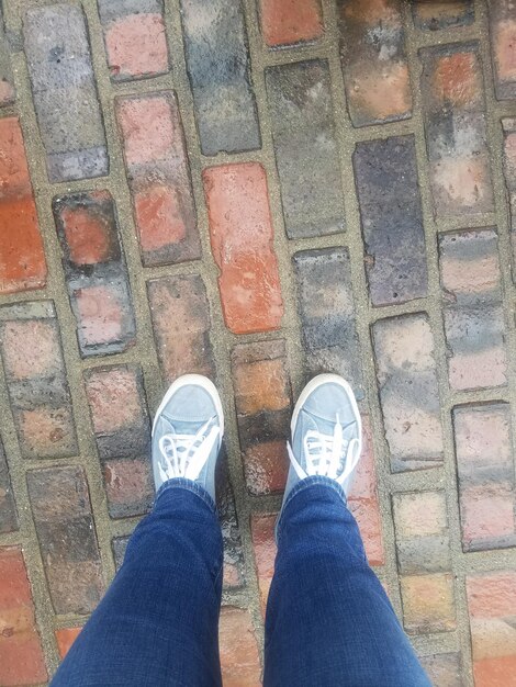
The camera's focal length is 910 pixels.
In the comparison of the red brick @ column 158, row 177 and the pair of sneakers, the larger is the pair of sneakers.
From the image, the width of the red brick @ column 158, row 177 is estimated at 7.5 cm.
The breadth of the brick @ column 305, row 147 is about 7.7 cm.
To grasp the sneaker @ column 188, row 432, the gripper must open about 9.0 cm.
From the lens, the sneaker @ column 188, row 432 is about 117.2 cm away.
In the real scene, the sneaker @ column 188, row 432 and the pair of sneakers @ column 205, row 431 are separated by 2.3 cm, point to point.
